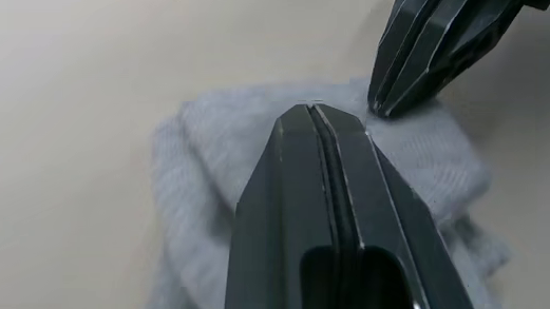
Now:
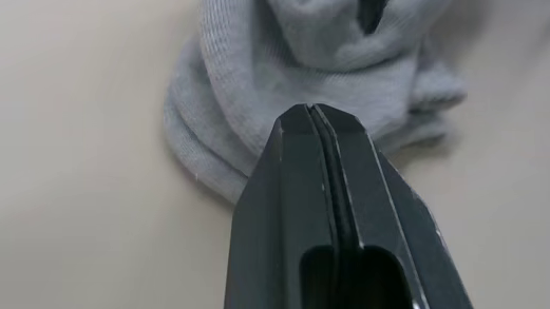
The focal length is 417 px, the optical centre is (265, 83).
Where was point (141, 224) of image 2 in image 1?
out of view
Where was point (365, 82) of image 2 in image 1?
hidden
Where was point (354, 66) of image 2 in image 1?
hidden
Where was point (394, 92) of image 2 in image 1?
hidden
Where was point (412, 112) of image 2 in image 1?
hidden
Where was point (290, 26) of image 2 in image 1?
hidden
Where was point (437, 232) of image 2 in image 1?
on the gripper
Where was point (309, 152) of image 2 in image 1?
on the gripper
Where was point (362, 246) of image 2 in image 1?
on the gripper
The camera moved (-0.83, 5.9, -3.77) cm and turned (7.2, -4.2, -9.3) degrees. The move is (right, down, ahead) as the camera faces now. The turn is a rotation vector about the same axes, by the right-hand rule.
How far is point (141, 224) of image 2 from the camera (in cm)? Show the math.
In image 1: out of view, so can't triangulate
Depth by eye ~ 11.5 cm
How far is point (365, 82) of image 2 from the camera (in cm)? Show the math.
In image 1: hidden, so can't triangulate
Depth by eye ~ 14.2 cm
